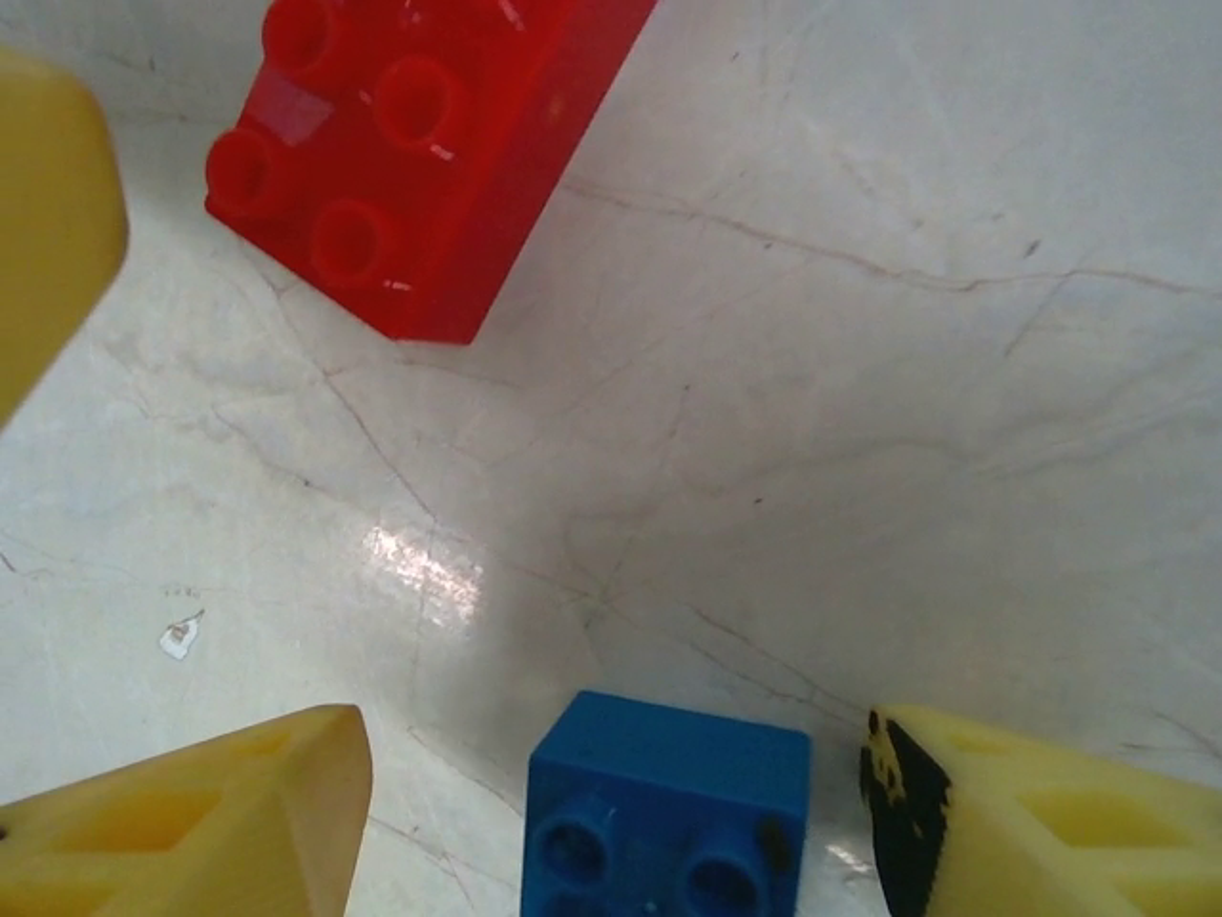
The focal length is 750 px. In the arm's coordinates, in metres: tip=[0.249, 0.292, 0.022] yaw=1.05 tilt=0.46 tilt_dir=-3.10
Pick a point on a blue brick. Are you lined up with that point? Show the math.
Blue brick: pixel (663, 810)
Where the gripper would land: (614, 744)
Gap right in the image ≈ 0.007 m
Gap up in the image ≈ -0.003 m
Image right, in the arm's axes = (cos(yaw), sin(yaw)) = (cos(1.05), sin(1.05)) = (0.498, 0.867)
Image up, in the arm's axes = (-sin(yaw), cos(yaw)) = (-0.867, 0.498)
Move = gap right · image right + gap up · image up = 0.007 · (0.498, 0.867) + (-0.003) · (-0.867, 0.498) = (0.006, 0.005) m
Goal = tip + move = (0.249, 0.292) + (0.006, 0.005) = (0.255, 0.297) m
Length of the move = √(0.006² + 0.005²) = 0.008 m
Lined up (within 0.02 m)? 0.008 < 0.02, so yes
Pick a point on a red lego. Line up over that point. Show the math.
Red lego: pixel (392, 161)
Where the gripper would land: (614, 744)
Gap right in the image ≈ -0.021 m
Gap up in the image ≈ 0.070 m
Image right, in the arm's axes = (cos(yaw), sin(yaw)) = (cos(1.05), sin(1.05)) = (0.498, 0.867)
Image up, in the arm's axes = (-sin(yaw), cos(yaw)) = (-0.867, 0.498)
Move = gap right · image right + gap up · image up = -0.021 · (0.498, 0.867) + 0.070 · (-0.867, 0.498) = (-0.071, 0.017) m
Goal = tip + move = (0.249, 0.292) + (-0.071, 0.017) = (0.178, 0.309) m
Length of the move = √((-0.071)² + 0.017²) = 0.073 m
Already lined up (within 0.02 m)? 0.073 ≥ 0.02, so no
